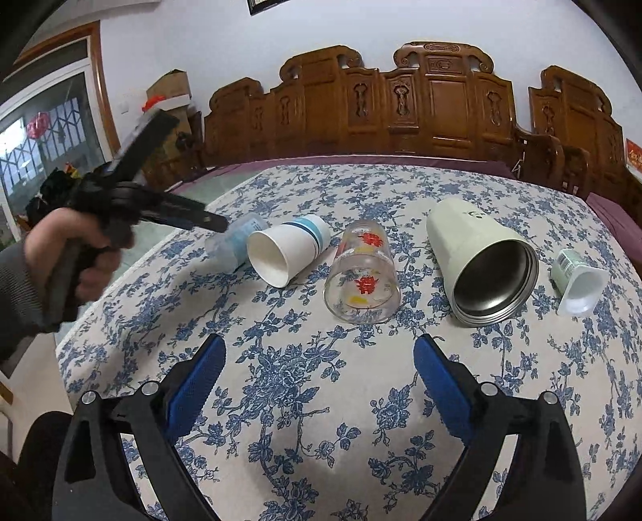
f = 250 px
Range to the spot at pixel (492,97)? About 75 cm.
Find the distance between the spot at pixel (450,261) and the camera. Maybe 19 cm.
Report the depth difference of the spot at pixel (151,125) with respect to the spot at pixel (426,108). Looks like -80 cm.
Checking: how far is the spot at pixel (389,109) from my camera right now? Close to 104 cm.
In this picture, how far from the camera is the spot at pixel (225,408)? That's 17 cm.
